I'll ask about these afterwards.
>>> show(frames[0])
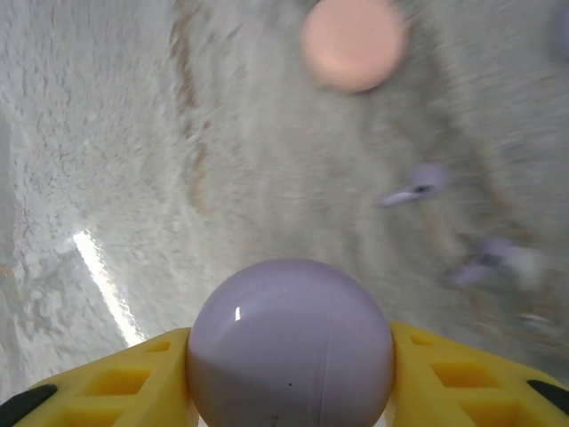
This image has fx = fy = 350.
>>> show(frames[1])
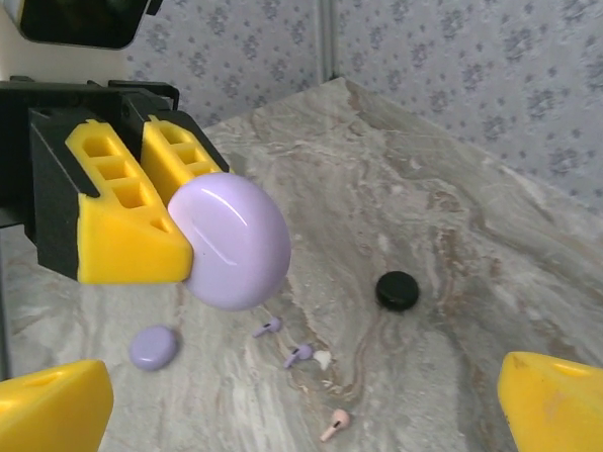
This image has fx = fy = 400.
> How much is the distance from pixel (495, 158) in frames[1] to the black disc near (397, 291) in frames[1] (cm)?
About 35.1 centimetres.
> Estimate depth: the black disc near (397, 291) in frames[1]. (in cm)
About 44.1 centimetres.
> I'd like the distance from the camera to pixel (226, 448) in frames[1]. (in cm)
About 35.9 centimetres.
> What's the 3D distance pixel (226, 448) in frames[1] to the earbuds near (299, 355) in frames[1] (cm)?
About 11.0 centimetres.
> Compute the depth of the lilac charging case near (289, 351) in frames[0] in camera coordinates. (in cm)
About 7.4 centimetres.
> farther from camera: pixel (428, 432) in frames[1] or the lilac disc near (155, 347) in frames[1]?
The lilac disc near (155, 347) in frames[1].
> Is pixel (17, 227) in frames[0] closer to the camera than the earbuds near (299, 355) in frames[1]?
Yes.
